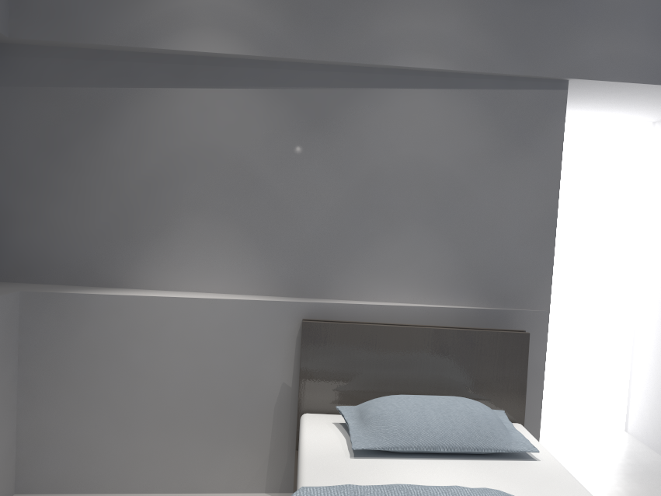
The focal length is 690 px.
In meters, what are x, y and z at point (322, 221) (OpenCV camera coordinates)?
(-0.04, -0.12, 3.27)

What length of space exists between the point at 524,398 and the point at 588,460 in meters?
1.10

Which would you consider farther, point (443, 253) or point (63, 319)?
point (443, 253)

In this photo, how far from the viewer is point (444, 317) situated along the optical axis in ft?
10.7

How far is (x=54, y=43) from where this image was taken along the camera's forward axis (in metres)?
3.14

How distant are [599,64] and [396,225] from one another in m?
1.21

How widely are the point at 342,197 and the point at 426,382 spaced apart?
941 millimetres

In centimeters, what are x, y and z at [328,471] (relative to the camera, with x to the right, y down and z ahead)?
(-1, 77, 235)

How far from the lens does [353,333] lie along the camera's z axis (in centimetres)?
308

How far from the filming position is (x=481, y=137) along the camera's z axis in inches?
129

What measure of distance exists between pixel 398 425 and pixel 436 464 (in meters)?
0.20

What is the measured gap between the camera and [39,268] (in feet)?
10.6

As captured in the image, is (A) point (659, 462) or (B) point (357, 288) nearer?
(B) point (357, 288)

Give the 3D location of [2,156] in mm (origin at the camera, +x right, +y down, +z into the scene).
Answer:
(-1519, -423, 3203)

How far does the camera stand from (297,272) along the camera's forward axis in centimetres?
328

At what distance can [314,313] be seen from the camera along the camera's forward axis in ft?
10.4

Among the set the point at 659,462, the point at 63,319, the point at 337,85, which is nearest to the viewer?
the point at 63,319

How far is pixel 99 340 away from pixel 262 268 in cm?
80

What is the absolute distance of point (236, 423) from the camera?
3133mm

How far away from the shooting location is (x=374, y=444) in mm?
2520

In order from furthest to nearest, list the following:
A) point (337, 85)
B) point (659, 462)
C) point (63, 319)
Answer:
point (659, 462) > point (337, 85) > point (63, 319)

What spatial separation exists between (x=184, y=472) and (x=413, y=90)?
2.05m
